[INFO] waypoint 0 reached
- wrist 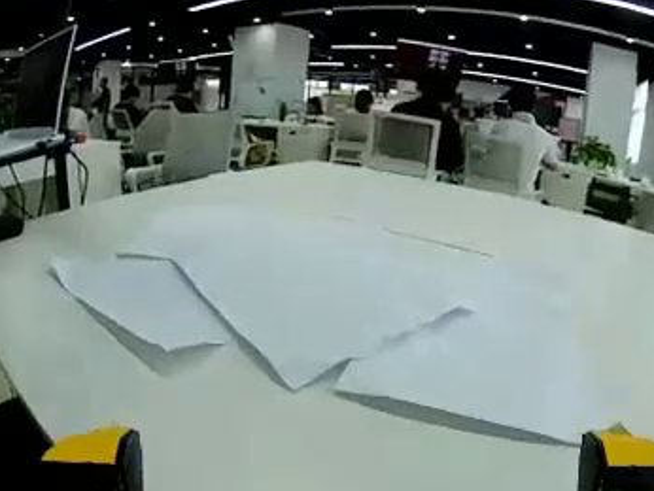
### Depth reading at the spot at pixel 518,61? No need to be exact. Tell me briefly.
The spot at pixel 518,61 sits about 5.0 meters away.

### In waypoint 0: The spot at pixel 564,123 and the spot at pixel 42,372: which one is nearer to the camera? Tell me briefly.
Going with the spot at pixel 42,372.

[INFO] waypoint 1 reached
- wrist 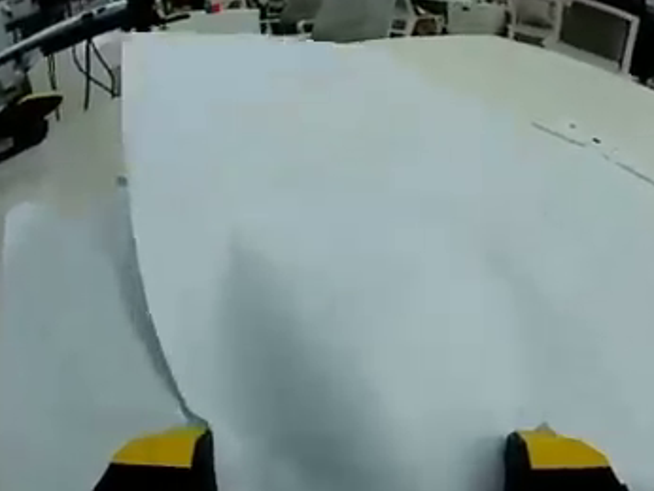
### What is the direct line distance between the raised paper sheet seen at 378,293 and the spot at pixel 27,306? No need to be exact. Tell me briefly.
About 0.2 meters.

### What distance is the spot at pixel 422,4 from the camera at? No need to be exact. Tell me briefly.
Roughly 3.2 meters from the viewpoint.

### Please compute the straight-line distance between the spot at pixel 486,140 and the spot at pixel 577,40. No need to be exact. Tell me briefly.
About 2.0 meters, straight-line.

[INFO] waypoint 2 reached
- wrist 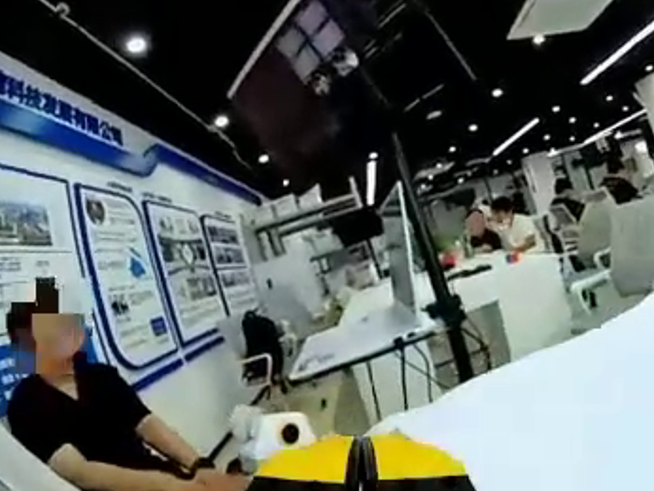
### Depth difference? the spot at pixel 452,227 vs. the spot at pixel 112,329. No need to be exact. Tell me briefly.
About 3.1 meters further away.

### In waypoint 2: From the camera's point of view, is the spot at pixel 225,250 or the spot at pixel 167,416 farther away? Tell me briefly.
The spot at pixel 225,250 is further.

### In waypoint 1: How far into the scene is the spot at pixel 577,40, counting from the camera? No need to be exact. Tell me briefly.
I'd say 1.6 meters.

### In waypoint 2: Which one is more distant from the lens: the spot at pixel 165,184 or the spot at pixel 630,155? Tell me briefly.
the spot at pixel 630,155

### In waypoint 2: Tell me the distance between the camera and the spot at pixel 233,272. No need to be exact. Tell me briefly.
Depth: 4.0 meters.

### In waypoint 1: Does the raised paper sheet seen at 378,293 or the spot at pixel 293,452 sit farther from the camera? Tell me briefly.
the raised paper sheet seen at 378,293

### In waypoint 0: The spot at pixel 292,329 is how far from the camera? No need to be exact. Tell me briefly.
It's 0.3 meters away.

